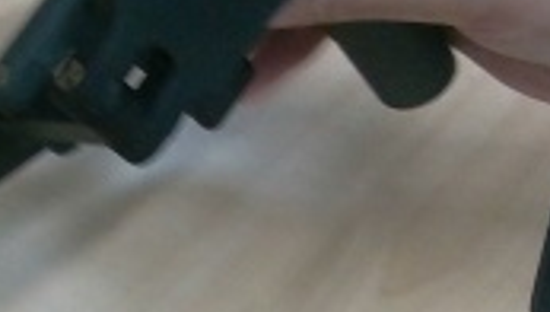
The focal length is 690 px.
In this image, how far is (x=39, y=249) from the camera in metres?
0.21

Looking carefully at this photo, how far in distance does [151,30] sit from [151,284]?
0.375ft

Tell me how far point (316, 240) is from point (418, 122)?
0.07m

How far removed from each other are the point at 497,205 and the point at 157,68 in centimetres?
16.9

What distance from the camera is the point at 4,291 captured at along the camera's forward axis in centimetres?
20.1

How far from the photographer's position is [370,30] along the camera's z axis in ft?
0.58

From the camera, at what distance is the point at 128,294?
210mm

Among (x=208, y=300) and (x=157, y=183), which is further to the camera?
(x=157, y=183)

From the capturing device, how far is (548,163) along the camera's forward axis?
0.27m

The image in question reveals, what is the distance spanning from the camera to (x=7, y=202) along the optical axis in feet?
0.72

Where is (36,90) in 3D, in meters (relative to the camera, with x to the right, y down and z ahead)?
(-0.043, -0.012, 0.119)

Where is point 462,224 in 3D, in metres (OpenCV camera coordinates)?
(0.062, 0.023, 0.250)

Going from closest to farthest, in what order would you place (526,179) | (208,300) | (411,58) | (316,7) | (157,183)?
(316,7)
(411,58)
(208,300)
(157,183)
(526,179)

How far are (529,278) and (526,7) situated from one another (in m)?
0.12

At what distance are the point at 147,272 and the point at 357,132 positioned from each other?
9.8 centimetres

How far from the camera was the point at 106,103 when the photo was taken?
0.377ft

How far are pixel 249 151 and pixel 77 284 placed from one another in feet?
0.26

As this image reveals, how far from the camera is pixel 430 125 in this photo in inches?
10.84

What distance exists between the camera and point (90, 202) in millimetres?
227

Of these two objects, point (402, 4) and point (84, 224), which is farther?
point (84, 224)

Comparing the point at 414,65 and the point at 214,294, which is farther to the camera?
the point at 214,294

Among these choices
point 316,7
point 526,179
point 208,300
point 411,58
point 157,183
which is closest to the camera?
point 316,7

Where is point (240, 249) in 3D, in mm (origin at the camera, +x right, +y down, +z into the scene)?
(-12, 31, 227)
